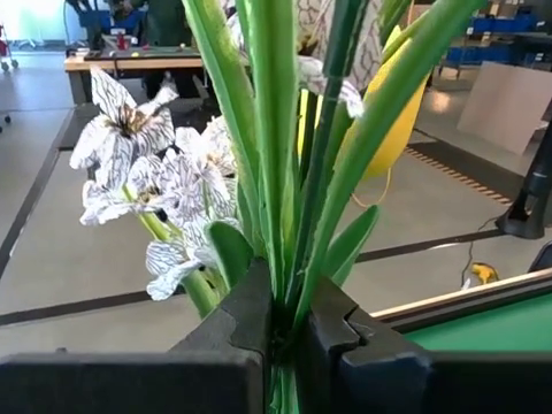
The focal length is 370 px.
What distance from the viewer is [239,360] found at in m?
0.03

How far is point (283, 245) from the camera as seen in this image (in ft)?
0.29

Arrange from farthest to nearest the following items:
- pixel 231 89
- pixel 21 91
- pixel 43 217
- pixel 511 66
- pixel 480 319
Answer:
pixel 21 91 > pixel 511 66 > pixel 43 217 > pixel 480 319 > pixel 231 89

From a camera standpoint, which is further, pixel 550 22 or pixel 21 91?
pixel 21 91

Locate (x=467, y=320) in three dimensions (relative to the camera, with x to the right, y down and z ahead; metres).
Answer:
(0.237, 0.141, 0.483)

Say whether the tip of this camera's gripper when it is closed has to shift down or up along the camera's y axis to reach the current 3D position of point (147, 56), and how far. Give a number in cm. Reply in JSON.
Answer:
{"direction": "up", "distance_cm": 99.9}

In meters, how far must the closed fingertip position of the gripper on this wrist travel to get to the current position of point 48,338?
1.64

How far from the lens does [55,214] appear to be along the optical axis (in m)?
2.19

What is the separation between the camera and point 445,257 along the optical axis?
209.6 cm

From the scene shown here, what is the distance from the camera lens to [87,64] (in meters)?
2.23

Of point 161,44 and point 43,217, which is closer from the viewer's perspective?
point 43,217

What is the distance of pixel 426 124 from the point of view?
424.6 centimetres

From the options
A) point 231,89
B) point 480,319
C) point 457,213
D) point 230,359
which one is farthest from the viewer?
point 457,213

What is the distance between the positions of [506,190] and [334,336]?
329.9cm

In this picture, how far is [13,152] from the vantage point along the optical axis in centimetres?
297.0

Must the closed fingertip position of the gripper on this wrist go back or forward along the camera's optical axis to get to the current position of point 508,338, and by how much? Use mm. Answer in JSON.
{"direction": "forward", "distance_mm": 352}

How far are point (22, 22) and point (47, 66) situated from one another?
624mm

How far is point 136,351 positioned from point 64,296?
0.49 m

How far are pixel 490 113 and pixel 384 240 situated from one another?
7.934 feet

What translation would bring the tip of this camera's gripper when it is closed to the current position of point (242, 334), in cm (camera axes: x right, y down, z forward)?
(-0.6, 0.2, -4.7)

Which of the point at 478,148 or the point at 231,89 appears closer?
the point at 231,89

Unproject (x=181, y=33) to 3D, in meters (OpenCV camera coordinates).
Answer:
(-0.717, -1.303, 2.750)

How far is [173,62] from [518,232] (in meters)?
2.38

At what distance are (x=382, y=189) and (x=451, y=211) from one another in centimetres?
47.6

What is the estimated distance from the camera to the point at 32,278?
1.67m

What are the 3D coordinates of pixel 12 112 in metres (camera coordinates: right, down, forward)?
(-2.907, -1.048, 3.835)

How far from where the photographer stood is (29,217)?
2.13 metres
